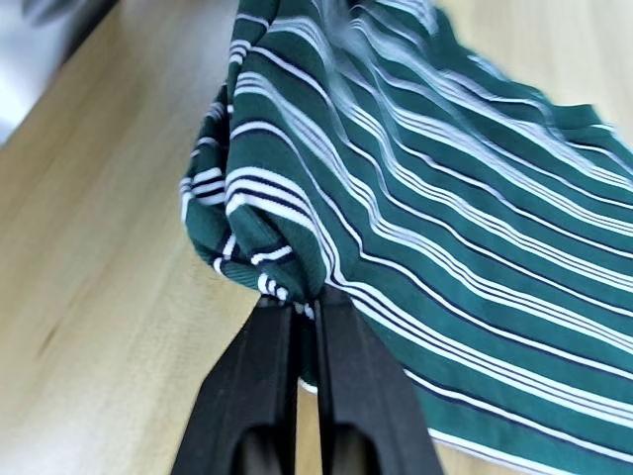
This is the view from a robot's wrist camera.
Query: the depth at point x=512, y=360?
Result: Maybe 0.144m.
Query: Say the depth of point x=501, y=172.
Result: That's 0.199m.
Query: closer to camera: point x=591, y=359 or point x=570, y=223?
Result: That's point x=591, y=359.
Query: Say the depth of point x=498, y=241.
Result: I'd estimate 0.176m.
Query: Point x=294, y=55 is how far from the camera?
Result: Roughly 0.113m from the viewpoint.
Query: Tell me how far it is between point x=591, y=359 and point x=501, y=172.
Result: Somewhere around 0.119m.
